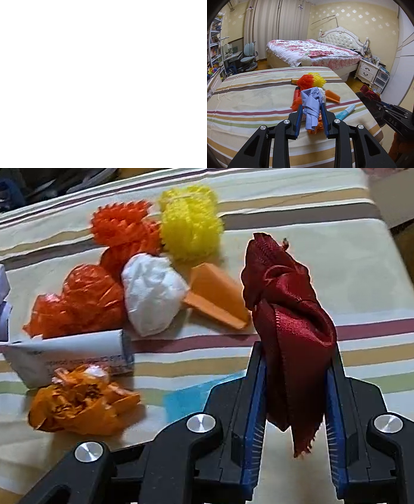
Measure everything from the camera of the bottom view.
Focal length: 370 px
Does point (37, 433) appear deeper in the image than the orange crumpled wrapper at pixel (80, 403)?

Yes.

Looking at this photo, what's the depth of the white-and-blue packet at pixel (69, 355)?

It's about 22.6cm away.

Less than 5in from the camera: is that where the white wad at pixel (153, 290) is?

No.

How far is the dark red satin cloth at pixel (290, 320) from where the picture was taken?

Roughly 11.0cm from the viewpoint.

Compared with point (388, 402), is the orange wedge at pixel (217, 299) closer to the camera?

No.

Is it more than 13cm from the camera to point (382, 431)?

No.

